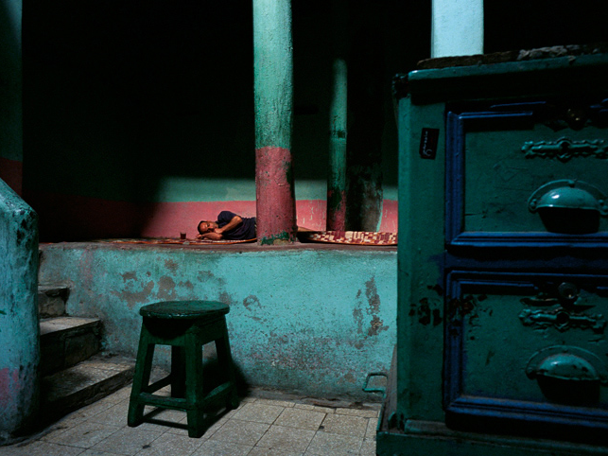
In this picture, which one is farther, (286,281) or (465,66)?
(286,281)

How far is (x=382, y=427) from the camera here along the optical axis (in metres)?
1.06

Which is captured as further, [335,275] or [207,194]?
[207,194]

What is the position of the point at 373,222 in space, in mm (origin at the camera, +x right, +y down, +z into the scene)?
(1054, -78, 5978)

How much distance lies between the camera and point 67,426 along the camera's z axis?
89.4 inches

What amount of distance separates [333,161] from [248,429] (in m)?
3.74

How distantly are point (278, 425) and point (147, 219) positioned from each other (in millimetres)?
5186

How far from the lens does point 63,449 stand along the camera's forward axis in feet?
6.63

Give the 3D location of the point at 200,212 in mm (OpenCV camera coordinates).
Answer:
(-1674, -253, 6539)

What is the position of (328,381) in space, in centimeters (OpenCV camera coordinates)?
(16, 99, 258)

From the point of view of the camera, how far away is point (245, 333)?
273cm

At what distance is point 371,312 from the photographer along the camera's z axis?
8.19 ft

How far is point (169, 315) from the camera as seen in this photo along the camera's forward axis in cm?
210

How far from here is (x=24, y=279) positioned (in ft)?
6.91

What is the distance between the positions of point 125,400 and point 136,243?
1.40 metres

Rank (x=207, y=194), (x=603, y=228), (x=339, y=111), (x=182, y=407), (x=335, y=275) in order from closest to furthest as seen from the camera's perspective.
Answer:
(x=603, y=228)
(x=182, y=407)
(x=335, y=275)
(x=339, y=111)
(x=207, y=194)

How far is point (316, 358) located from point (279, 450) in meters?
0.68

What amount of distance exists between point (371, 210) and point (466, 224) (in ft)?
16.5

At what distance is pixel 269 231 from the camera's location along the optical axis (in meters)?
3.04

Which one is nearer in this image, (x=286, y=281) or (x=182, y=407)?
(x=182, y=407)

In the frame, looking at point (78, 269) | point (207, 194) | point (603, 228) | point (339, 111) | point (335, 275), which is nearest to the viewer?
point (603, 228)

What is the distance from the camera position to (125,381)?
2.85m

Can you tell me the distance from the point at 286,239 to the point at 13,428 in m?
1.90
